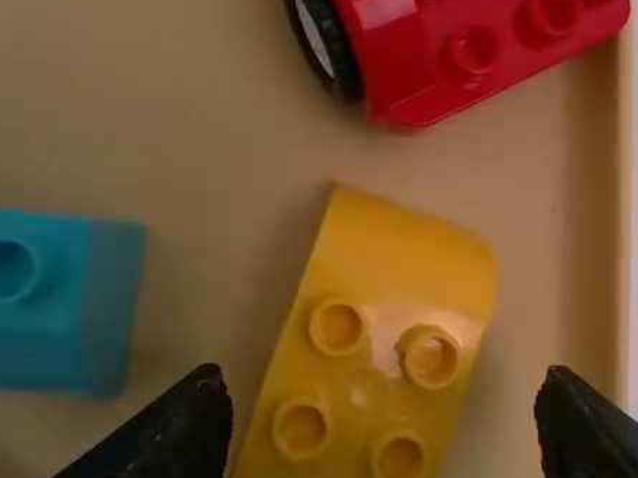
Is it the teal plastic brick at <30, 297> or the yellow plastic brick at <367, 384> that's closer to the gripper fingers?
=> yellow plastic brick
